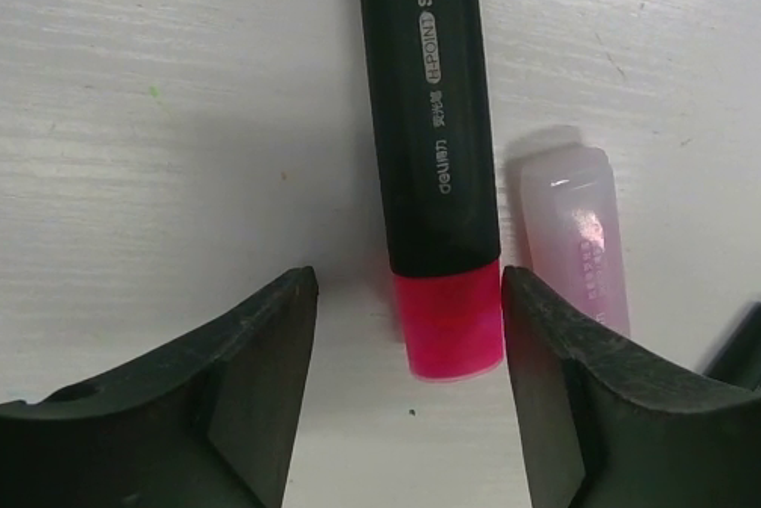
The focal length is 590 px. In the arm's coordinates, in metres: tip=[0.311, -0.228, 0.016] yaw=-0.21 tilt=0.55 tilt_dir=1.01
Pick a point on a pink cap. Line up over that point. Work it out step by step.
Pink cap: at (450, 316)
Going straight down, the gripper lands at: (406, 276)
Error right in the image ≈ 0.009 m
Error up in the image ≈ -0.006 m
Image right, in the arm's axes = (cos(yaw), sin(yaw)) = (cos(-0.21), sin(-0.21)) = (0.978, -0.208)
Image up, in the arm's axes = (-sin(yaw), cos(yaw)) = (0.208, 0.978)
Move = error right × image right + error up × image up = 0.009 × (0.978, -0.208) + (-0.006) × (0.208, 0.978) = (0.008, -0.008) m
New position = tip + move = (0.311, -0.228) + (0.008, -0.008) = (0.319, -0.236) m
Distance to move = √(0.008² + (-0.008)²) = 0.011 m
Lined up before moving (within 0.02 m)? 0.011 < 0.02, so yes
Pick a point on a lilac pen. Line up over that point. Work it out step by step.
Lilac pen: at (568, 195)
Going straight down, the gripper lands at: (406, 276)
Error right in the image ≈ 0.040 m
Error up in the image ≈ 0.021 m
Image right, in the arm's axes = (cos(yaw), sin(yaw)) = (cos(-0.21), sin(-0.21)) = (0.978, -0.208)
Image up, in the arm's axes = (-sin(yaw), cos(yaw)) = (0.208, 0.978)
Move = error right × image right + error up × image up = 0.040 × (0.978, -0.208) + 0.021 × (0.208, 0.978) = (0.043, 0.012) m
New position = tip + move = (0.311, -0.228) + (0.043, 0.012) = (0.354, -0.216) m
Distance to move = √(0.043² + 0.012²) = 0.045 m
Lined up before moving (within 0.02 m)? 0.045 ≥ 0.02, so no
